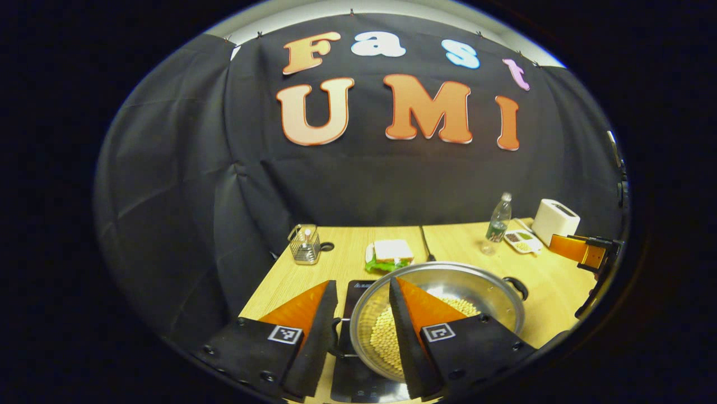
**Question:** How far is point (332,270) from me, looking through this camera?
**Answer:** approx. 47.2 cm

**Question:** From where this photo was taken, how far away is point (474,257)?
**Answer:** approx. 46.8 cm

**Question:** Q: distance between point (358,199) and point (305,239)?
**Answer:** approx. 28.9 cm

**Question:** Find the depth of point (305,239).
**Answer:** approx. 47.3 cm

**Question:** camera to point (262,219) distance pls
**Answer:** approx. 68.0 cm

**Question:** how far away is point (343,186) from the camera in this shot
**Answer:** approx. 66.6 cm

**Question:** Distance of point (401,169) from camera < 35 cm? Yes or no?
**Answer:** no

